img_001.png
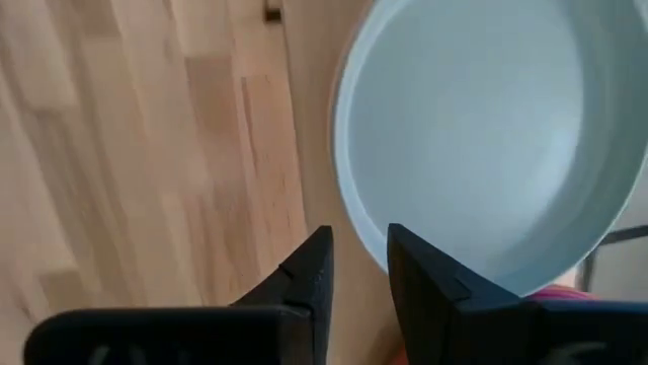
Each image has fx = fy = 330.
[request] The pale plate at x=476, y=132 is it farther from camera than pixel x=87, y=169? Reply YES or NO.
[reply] NO
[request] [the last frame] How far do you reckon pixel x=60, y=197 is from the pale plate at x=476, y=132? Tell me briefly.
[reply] Around 33.6 centimetres, point to point.
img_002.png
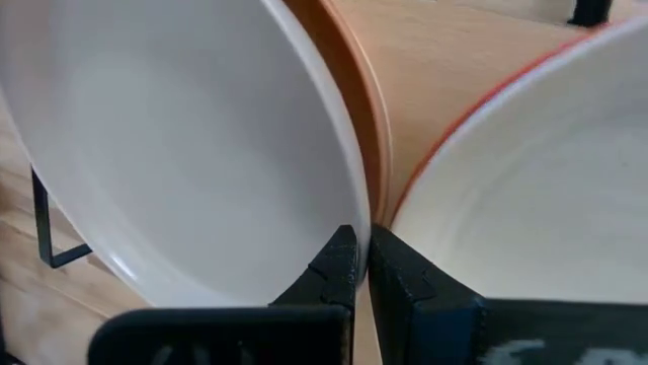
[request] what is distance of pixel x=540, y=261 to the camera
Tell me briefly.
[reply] I'd estimate 12.7 centimetres.
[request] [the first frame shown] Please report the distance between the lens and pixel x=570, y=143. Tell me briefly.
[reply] The camera is 19.6 centimetres from pixel x=570, y=143.
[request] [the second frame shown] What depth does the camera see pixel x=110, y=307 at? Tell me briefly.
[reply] Pixel x=110, y=307 sits about 50.6 centimetres away.
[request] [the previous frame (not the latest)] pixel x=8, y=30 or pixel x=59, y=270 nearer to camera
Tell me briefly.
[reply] Pixel x=8, y=30 is nearer.
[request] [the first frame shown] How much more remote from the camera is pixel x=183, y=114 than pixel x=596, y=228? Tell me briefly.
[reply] That's about 9.6 centimetres.
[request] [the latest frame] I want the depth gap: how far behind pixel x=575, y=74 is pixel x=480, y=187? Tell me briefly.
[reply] 3.0 centimetres, approximately.
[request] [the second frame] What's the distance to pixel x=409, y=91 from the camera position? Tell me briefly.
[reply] Around 14.2 centimetres.
